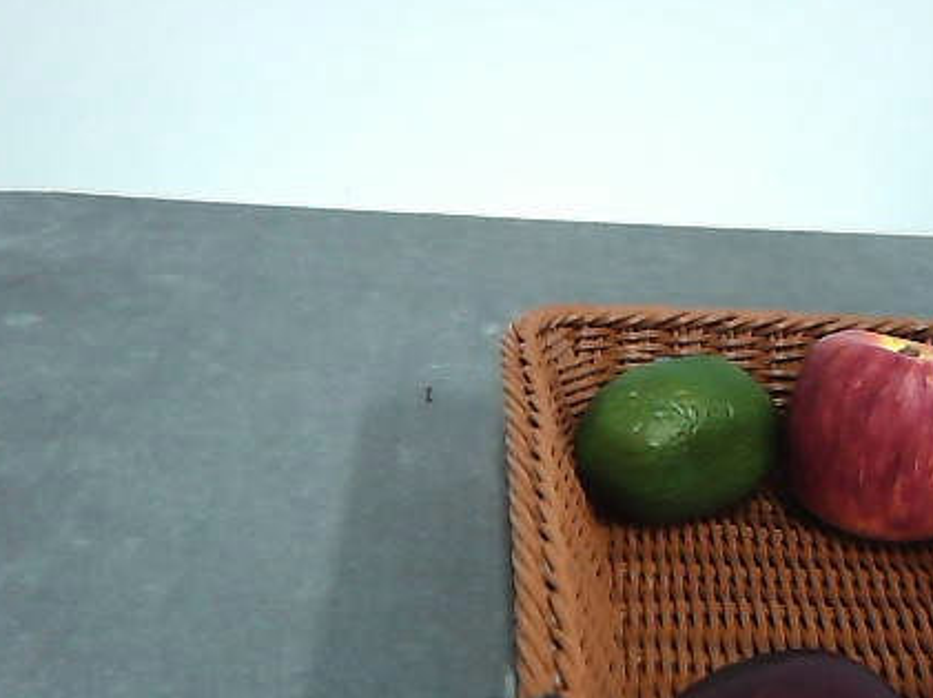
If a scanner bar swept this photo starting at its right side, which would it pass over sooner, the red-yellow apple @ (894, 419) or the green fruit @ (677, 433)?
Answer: The red-yellow apple
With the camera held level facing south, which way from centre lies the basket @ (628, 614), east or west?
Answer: West
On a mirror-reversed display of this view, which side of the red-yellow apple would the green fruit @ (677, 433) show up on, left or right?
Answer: Right
